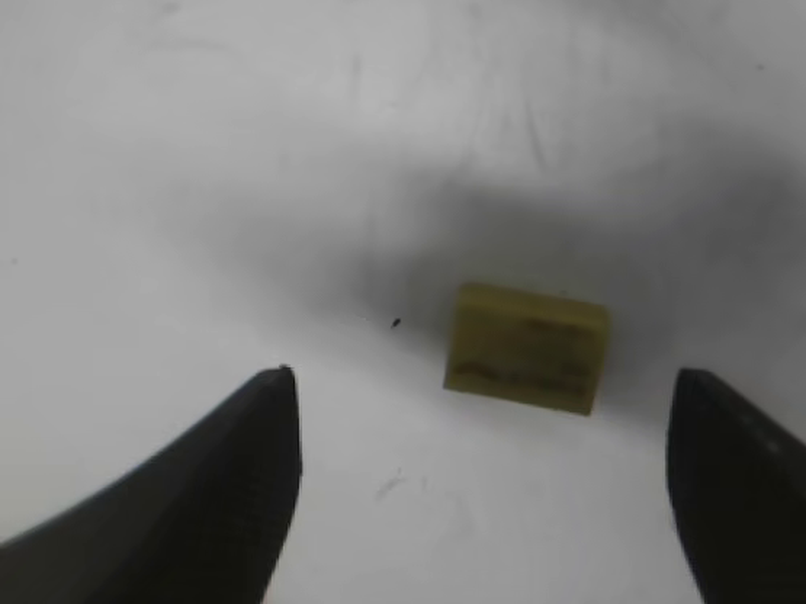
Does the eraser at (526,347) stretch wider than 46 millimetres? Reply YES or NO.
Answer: NO
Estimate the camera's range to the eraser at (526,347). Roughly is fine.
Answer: Roughly 14 centimetres
